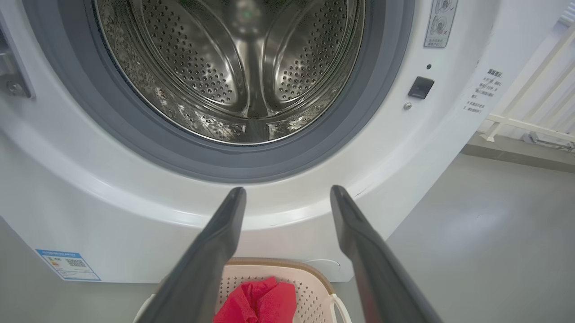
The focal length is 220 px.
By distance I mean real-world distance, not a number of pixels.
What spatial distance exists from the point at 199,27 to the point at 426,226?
34.52 inches

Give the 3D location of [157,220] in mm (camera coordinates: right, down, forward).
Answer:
(-176, 88, 295)

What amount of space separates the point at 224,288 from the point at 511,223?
1.093 meters

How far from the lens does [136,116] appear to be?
25.0 centimetres

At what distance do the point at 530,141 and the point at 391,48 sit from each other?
1891 millimetres

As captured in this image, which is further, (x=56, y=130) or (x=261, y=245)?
(x=261, y=245)

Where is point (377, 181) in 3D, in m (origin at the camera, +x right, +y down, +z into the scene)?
(0.121, 0.034, 0.296)

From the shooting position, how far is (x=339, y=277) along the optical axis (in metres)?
0.475

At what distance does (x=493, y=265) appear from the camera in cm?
64.8

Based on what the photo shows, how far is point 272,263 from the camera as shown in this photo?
14.74 inches

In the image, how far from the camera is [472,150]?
3.958 ft

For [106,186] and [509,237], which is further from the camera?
[509,237]

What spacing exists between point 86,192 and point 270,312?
1.011 ft

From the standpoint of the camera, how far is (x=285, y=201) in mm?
325

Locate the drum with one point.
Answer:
(242,67)

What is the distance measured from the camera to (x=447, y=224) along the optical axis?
2.498 ft

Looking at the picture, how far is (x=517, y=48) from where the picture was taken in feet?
0.650

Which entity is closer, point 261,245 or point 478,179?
point 261,245
